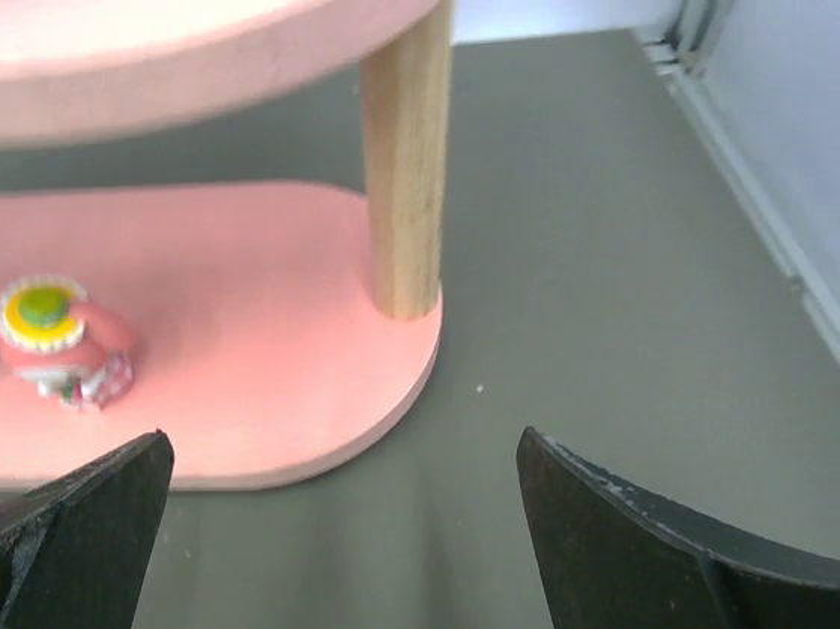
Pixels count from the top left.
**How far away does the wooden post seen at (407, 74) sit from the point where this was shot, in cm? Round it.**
18 cm or so.

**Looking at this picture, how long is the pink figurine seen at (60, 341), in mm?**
62 mm or so.

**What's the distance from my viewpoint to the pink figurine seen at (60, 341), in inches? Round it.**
It's 8 in away.

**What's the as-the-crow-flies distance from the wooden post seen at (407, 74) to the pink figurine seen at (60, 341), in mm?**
Looks like 152 mm.

